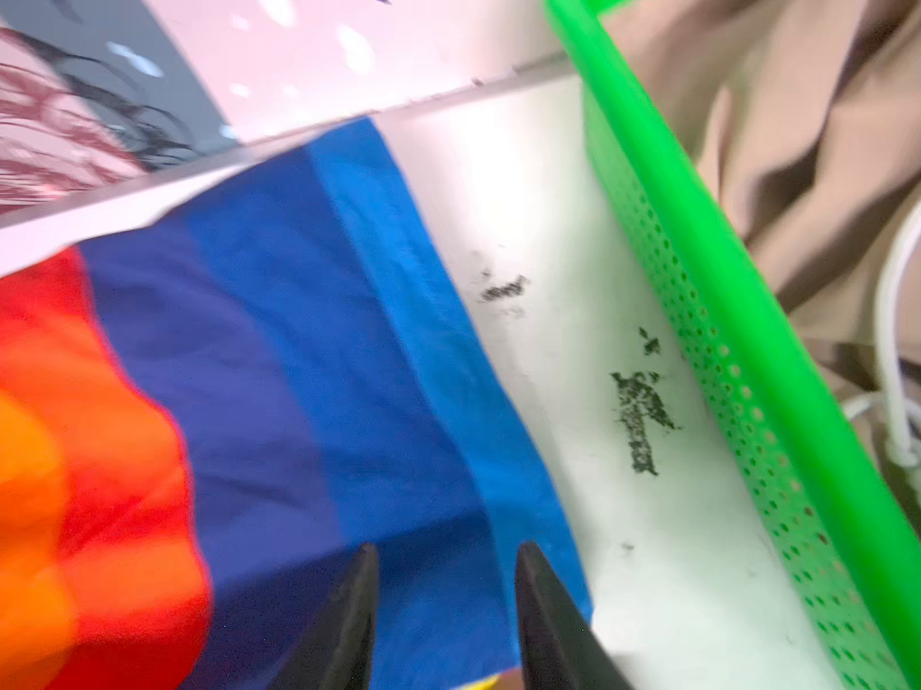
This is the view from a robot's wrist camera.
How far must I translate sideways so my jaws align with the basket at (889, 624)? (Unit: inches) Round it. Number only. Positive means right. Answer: 4
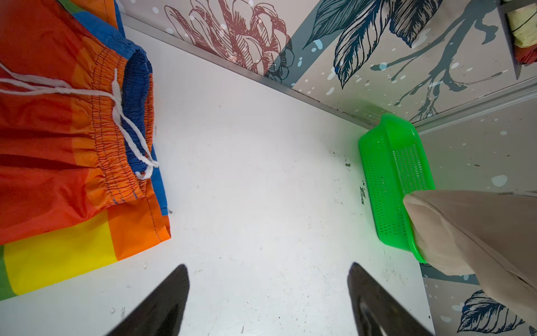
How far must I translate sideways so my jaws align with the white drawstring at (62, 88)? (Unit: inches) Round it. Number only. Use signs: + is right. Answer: -8
